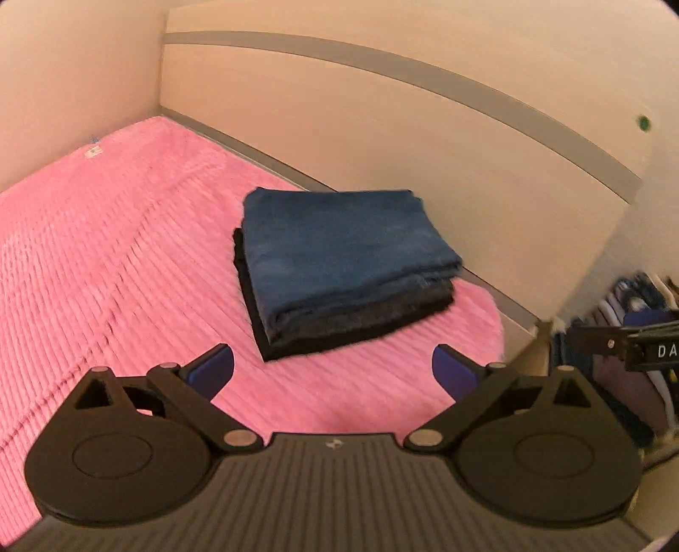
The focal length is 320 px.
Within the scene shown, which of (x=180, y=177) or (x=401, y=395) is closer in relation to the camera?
(x=401, y=395)

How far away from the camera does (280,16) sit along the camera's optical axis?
1.775 ft

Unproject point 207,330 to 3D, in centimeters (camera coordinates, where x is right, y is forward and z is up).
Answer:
(-19.6, 43.8, -8.5)

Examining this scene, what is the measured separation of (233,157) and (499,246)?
2.290 ft

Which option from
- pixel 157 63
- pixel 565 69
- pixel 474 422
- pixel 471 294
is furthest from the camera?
pixel 157 63

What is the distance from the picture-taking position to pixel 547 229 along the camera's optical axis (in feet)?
1.459

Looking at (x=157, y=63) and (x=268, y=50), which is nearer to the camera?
(x=268, y=50)

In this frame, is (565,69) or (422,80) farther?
(422,80)

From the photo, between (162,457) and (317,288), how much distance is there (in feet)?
1.194

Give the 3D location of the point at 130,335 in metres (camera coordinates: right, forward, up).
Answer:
(-0.323, 0.404, -0.097)

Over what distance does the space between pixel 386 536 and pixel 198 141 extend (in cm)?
103.2

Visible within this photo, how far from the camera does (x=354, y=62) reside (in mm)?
514

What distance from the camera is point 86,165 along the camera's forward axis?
72.2 cm

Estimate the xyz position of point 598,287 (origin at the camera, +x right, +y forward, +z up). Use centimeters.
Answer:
(50.8, 45.9, -2.8)

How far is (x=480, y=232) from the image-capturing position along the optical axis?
1.754 feet

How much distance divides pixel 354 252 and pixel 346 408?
0.731ft

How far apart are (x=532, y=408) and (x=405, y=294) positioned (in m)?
0.396

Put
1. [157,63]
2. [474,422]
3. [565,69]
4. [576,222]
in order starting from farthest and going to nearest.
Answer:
[157,63] → [576,222] → [565,69] → [474,422]

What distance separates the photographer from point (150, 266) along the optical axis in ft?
1.643

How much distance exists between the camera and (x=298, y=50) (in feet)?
1.859

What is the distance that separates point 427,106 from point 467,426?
544mm

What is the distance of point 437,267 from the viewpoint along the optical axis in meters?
0.457

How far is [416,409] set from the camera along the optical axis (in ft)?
1.304
